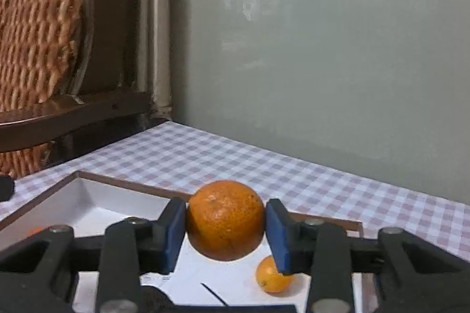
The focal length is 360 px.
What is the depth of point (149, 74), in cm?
74.2
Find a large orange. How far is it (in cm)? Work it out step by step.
Location: (226, 219)
Edges: (225, 179), (225, 261)
Span in the image = 261 - 179 = 82 px
Actual span ≈ 3.1 cm
Depth = focal length * actual span / span in the image = 360 * 3.1 / 82 = 13.6 cm
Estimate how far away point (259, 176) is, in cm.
52.0
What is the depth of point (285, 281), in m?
0.280
